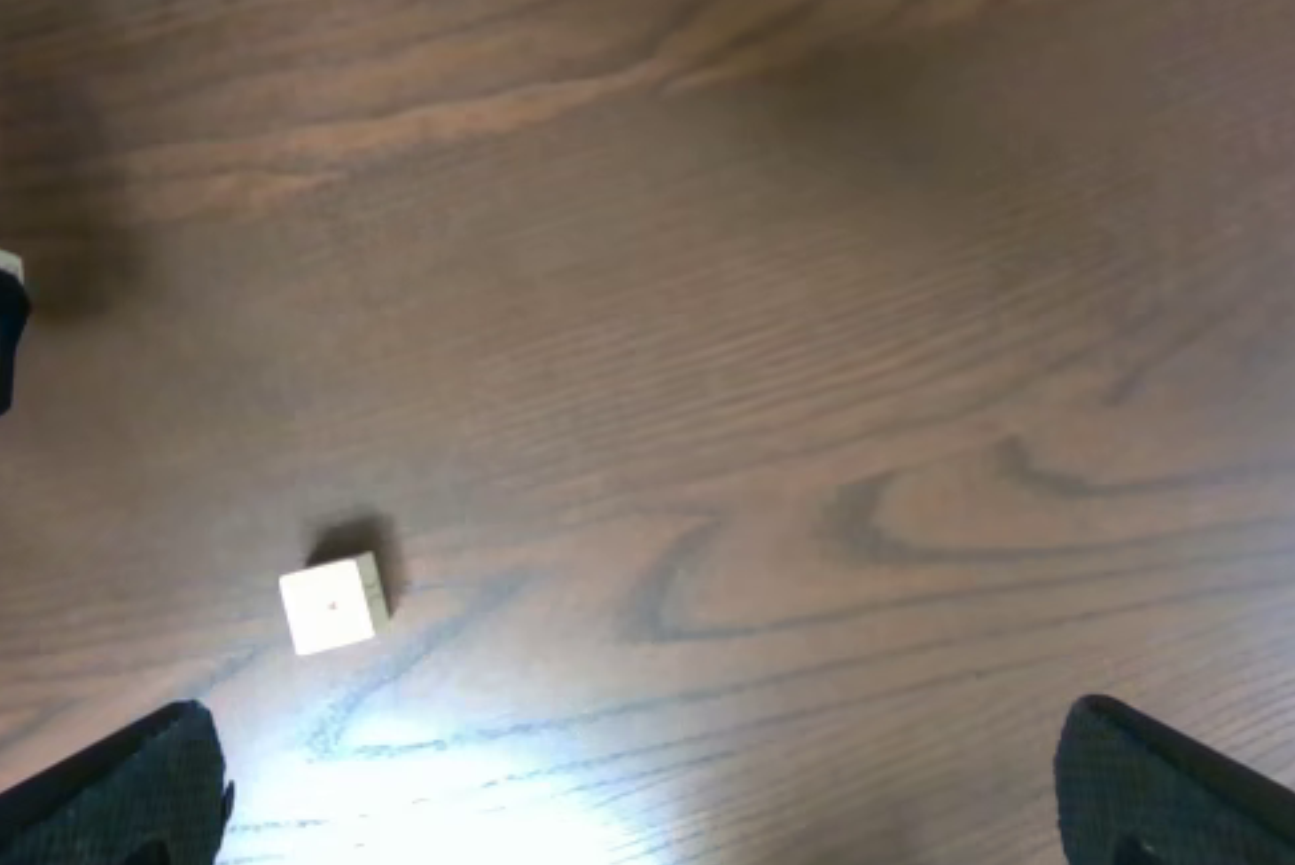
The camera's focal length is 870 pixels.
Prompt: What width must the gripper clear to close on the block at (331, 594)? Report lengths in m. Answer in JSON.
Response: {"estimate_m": 0.036}

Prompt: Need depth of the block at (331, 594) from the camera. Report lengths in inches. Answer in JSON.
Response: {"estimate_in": 12.8}

